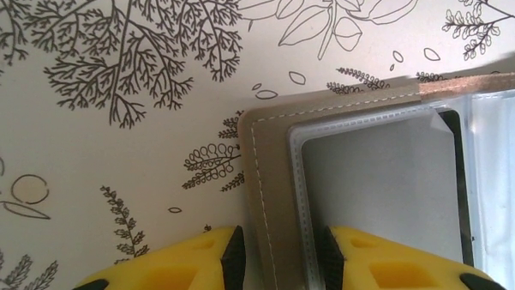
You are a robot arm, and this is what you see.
Relative to the gripper, is the grey-taupe card holder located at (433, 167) on the left? Write 1 for yes and 0 for no.
=> 0
how far till the fingertips are even with the grey-taupe card holder
Tell me briefly.
=> Close to 2.1cm.
Please report the up or down distance, in the wrist camera image, between the gripper's pointing line and the grey-taupe card holder. Tell me briefly.
=> 1.1cm up relative to the gripper axis.
